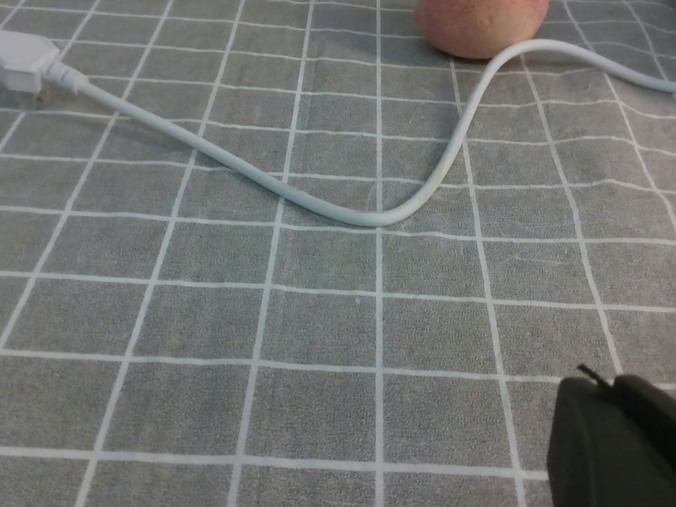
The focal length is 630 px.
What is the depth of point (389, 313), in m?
0.25
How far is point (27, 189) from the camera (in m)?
0.27
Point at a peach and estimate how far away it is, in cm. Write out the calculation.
Pixel: (470, 27)
Edge pixels: (420, 29), (537, 29)
Apparent span = 537 - 420 = 117 px
Actual span ~ 7.1 cm
Distance from the camera = focal length * actual span / apparent span = 630 * 7.1 / 117 = 38.2 cm
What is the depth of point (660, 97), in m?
0.40
